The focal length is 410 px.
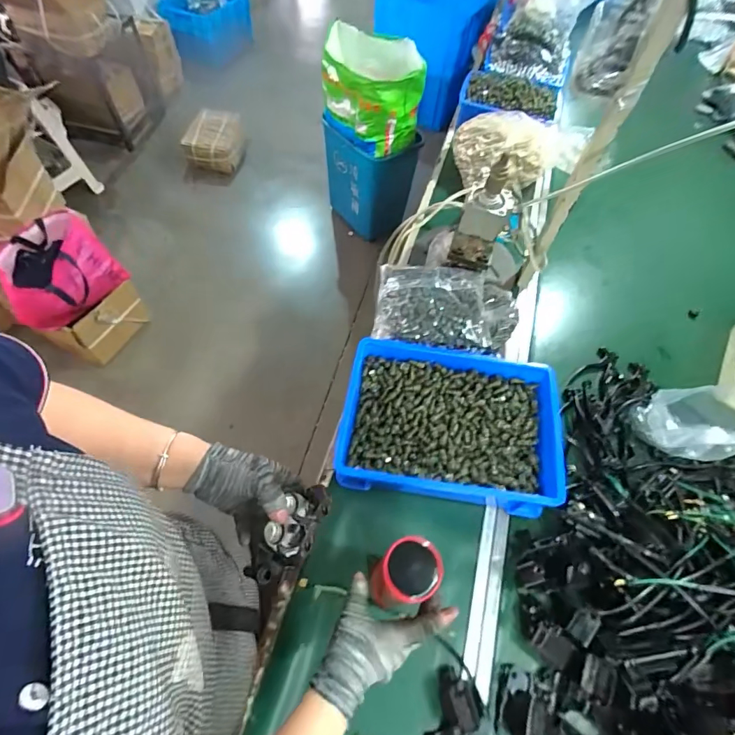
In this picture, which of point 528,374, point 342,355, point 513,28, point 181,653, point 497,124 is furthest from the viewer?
point 342,355

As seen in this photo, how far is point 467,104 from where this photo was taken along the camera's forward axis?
1.210m

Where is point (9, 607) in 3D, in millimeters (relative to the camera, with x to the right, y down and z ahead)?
(-161, 108, 185)

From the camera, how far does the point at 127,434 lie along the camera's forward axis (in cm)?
41.5

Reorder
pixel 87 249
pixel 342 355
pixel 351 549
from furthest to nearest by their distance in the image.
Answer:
pixel 342 355, pixel 87 249, pixel 351 549

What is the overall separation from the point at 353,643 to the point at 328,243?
1921 mm

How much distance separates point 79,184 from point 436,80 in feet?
6.746

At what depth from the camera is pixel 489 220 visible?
800 millimetres

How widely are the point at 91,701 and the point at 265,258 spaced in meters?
2.051

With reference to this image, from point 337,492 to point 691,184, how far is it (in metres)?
1.574

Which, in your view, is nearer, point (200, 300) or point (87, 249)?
point (87, 249)

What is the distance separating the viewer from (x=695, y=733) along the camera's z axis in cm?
49.3

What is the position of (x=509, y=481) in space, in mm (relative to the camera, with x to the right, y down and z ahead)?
(227, 182, 657)

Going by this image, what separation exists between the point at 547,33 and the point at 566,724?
1.651m

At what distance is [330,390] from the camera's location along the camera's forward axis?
1.651 metres

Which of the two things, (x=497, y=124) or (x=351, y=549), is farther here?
(x=497, y=124)

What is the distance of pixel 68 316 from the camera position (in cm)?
129.0

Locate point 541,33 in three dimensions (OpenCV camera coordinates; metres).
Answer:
(0.521, -1.004, 1.236)

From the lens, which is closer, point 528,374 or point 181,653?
point 181,653

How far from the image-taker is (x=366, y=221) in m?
1.925

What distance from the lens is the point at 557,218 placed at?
78.0 centimetres

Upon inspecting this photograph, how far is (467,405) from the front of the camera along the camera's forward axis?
0.736 m

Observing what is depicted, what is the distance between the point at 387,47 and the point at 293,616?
185.4 cm
